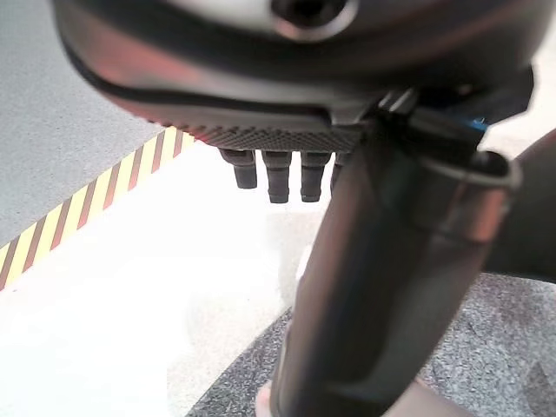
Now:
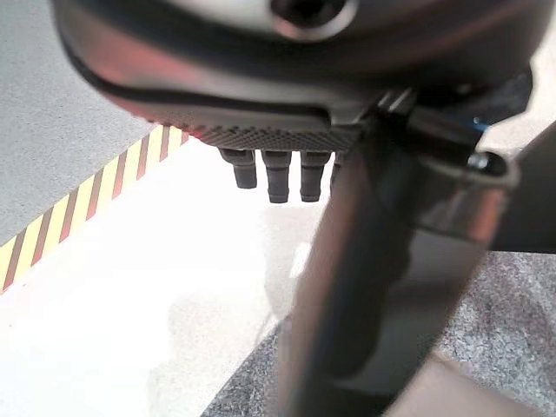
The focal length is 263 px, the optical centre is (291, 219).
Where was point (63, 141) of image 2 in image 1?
[60, 151]
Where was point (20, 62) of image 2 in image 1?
[23, 73]
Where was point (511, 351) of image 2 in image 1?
[490, 372]
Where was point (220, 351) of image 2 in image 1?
[199, 362]
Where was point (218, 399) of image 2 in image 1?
[195, 410]
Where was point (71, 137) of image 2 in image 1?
[68, 148]
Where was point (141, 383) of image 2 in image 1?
[120, 392]
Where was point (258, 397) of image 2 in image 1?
[234, 410]
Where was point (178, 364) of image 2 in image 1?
[157, 374]
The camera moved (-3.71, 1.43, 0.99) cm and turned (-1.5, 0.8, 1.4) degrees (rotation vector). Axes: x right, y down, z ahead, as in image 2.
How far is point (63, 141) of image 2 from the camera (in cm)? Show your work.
Match in image 1: (60, 151)
Lens distortion: small
Corrected for the turn = (60, 151) rotated by (1.5, -0.8, -1.4) degrees = (50, 149)
Parallax in x = 50 - 63 = -13 px
Pixels from centre = 50 - 291 = -241 px
Depth = (focal length × move right - pixels from centre × move ahead) / parallax = (263 × (-3.71) - (-241) × 0.99) / (-13) = (-975.73 - (-238.59)) / (-13) = -737.14 / (-13) = 56.7 cm
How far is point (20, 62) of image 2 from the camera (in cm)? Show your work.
Match in image 1: (23, 73)
Lens distortion: too large to triangulate
Estimated depth ≈ 63.5 cm
